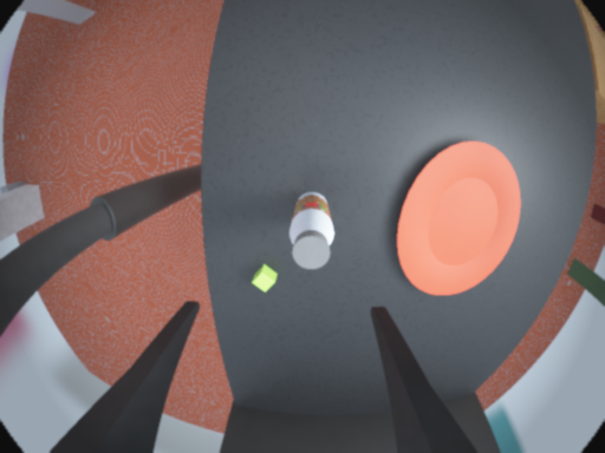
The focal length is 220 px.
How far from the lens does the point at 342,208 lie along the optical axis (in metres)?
0.296

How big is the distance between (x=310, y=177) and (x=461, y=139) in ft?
0.759

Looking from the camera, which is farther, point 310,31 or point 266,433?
point 266,433

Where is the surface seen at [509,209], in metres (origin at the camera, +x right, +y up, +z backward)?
(0.360, 0.030, -0.268)

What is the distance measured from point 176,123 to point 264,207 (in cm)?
97.1

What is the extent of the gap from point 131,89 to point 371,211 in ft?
4.602

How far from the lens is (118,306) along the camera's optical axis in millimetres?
1435

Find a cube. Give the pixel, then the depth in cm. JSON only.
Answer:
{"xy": [264, 277], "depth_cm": 31.2}

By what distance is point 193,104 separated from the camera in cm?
87.6

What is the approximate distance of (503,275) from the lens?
329 mm

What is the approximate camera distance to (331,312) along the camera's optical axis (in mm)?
363

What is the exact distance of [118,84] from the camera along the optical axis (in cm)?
80.4

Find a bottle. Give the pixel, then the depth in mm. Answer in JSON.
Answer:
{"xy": [311, 222], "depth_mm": 195}

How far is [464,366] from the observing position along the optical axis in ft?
1.472

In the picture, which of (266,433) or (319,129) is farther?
(266,433)

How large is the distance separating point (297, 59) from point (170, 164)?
102.4cm

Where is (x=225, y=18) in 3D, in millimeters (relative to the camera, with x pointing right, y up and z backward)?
(-108, 290, -200)

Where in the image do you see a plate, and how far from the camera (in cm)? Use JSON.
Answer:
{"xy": [459, 218], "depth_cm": 28.8}

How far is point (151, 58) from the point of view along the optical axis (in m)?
0.764

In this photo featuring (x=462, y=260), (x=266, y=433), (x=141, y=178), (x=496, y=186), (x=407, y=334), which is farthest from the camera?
(x=141, y=178)
